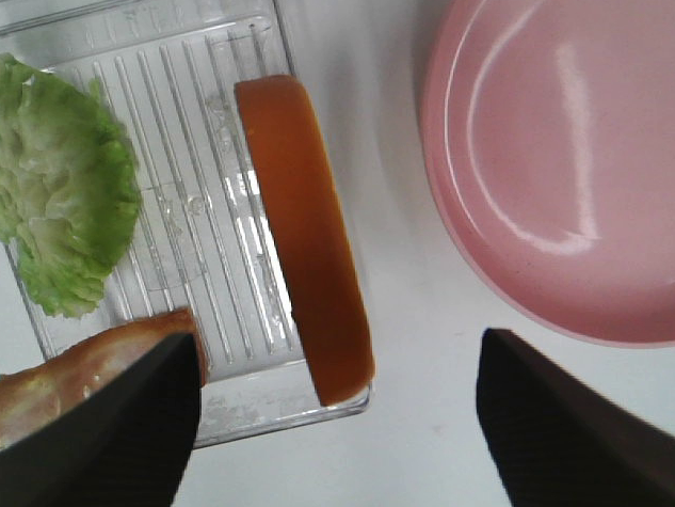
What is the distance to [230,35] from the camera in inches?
9.69

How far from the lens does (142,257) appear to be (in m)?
0.268

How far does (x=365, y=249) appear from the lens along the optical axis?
0.270 meters

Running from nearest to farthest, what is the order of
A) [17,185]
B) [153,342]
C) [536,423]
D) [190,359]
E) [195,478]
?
[536,423], [190,359], [17,185], [153,342], [195,478]

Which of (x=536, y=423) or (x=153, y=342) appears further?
(x=153, y=342)

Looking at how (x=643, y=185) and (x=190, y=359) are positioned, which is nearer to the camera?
(x=190, y=359)

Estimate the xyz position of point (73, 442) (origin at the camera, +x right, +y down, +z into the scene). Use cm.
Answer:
(-3.7, 2.7, 7.6)

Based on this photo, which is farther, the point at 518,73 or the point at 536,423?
the point at 518,73

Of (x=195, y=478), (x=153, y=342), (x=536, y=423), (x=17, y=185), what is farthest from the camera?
(x=195, y=478)

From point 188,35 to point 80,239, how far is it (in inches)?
4.24

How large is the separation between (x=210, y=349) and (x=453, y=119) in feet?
0.555

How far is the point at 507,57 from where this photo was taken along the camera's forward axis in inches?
9.61

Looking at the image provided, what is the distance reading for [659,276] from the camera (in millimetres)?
267

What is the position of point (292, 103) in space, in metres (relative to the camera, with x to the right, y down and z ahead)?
(-0.012, -0.039, 0.134)

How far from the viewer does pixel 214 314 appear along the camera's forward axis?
0.275 meters

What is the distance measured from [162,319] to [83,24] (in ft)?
0.482

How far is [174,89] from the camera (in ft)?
0.823

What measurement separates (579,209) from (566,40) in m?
0.081

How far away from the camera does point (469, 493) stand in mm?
300

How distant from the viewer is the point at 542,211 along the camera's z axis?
26.1 cm

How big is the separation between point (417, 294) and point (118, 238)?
15.2 centimetres

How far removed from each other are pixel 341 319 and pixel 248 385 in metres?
0.165

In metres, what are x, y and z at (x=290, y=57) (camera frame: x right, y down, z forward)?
(-0.022, -0.094, 0.248)
